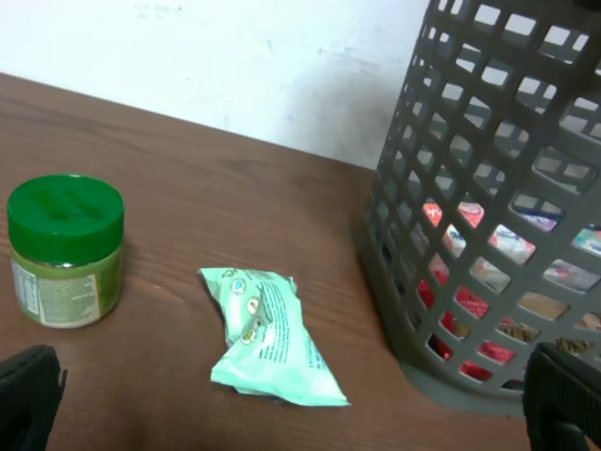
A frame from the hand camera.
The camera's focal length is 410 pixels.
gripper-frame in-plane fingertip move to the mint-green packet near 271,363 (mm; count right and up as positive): [9, -107]
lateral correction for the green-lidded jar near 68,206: left
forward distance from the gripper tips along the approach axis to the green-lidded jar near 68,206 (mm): 153
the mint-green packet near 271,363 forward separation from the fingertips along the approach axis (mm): 109
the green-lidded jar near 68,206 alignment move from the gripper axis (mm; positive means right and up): [-113, -24]
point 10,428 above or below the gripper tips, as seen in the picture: below
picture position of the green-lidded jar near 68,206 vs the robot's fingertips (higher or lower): higher
